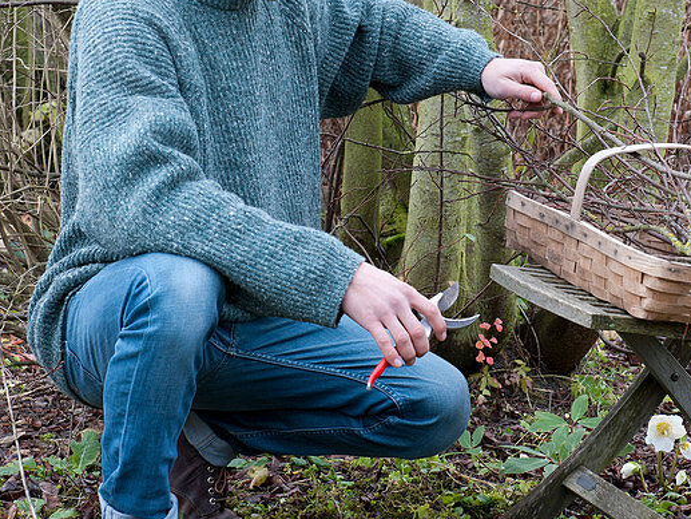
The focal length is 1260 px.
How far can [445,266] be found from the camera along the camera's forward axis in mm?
3926

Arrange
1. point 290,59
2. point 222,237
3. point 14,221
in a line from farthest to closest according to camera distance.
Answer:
point 14,221
point 290,59
point 222,237

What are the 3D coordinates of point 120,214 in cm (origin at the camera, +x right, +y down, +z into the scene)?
(-44, -9, 250)

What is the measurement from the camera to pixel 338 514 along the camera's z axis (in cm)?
327

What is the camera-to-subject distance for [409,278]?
155 inches

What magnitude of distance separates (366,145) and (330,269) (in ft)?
5.13

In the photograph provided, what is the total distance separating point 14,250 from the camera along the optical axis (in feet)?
13.2

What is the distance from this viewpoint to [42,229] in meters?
3.99

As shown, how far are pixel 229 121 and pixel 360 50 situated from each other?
49 centimetres

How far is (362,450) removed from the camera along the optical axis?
2.92 m

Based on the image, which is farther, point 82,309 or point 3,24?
point 3,24

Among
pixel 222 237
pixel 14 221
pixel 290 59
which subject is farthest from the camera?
pixel 14 221

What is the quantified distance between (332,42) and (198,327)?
3.08ft

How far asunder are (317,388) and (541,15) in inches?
122

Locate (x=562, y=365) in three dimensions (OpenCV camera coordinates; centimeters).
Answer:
(72, 36, 419)

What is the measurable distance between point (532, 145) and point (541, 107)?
0.90m

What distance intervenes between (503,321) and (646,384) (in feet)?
3.84

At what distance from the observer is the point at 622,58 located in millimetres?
3936

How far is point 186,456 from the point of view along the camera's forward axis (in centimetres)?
308

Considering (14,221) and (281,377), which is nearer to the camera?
(281,377)

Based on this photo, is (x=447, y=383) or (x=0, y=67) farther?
(x=0, y=67)

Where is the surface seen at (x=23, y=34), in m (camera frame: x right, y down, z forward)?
(-1.05, -0.74, 4.16)

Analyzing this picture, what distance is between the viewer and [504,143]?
361cm
